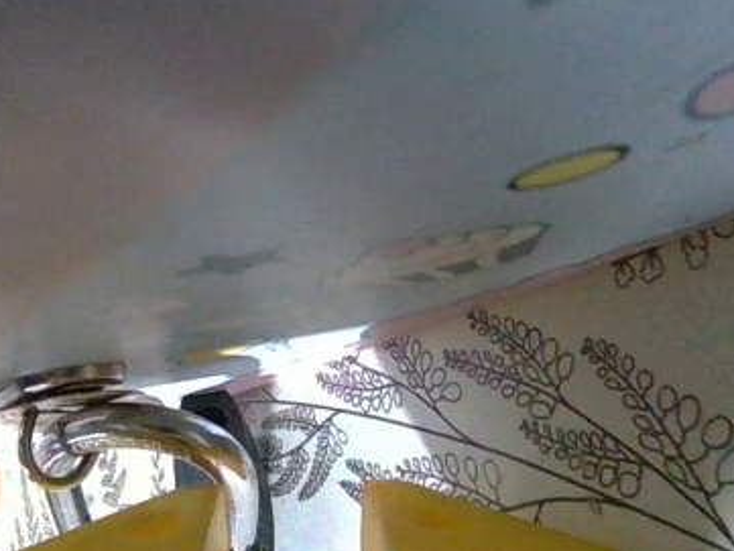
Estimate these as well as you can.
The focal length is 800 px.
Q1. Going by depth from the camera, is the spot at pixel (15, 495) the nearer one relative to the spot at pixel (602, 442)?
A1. No.

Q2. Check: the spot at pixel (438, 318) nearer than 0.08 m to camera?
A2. No.

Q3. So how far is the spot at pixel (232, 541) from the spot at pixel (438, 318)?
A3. Straight line: 0.056 m.

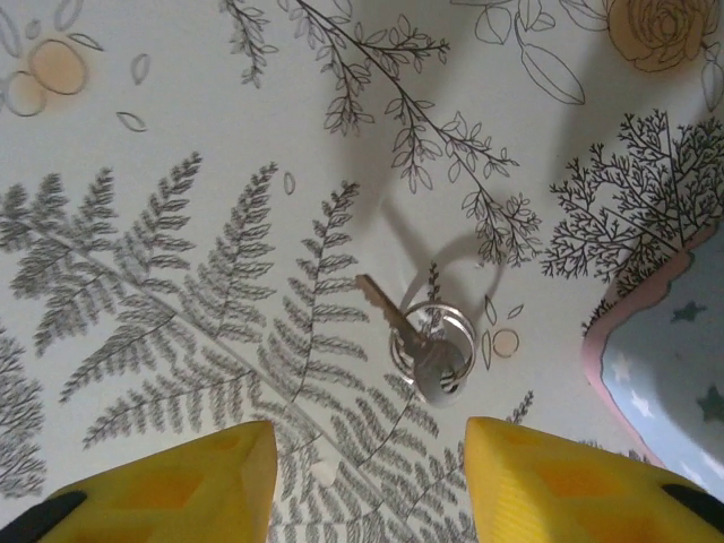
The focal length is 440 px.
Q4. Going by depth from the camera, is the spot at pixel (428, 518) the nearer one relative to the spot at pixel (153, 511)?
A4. No.

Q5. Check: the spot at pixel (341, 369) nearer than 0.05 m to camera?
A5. No.

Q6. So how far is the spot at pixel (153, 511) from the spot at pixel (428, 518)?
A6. Straight line: 0.081 m.

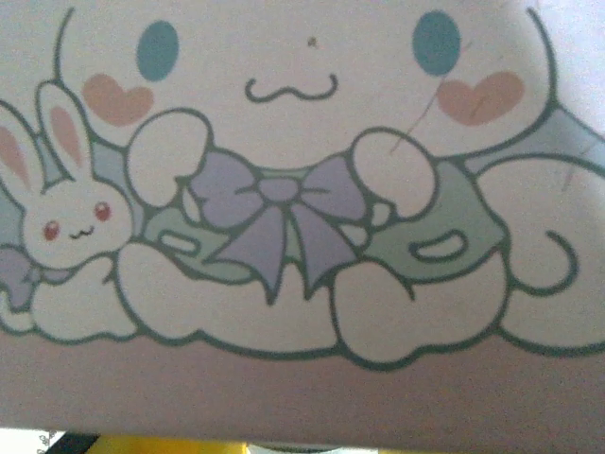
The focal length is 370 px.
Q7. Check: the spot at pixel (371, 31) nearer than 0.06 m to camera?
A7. Yes.

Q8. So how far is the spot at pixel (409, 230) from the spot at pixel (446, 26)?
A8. Straight line: 0.024 m.

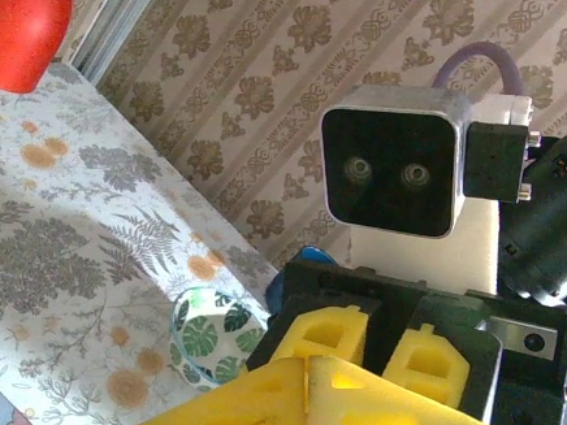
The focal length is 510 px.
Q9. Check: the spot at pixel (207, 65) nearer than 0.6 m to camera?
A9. No.

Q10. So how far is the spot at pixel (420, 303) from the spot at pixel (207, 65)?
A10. Straight line: 0.717 m.

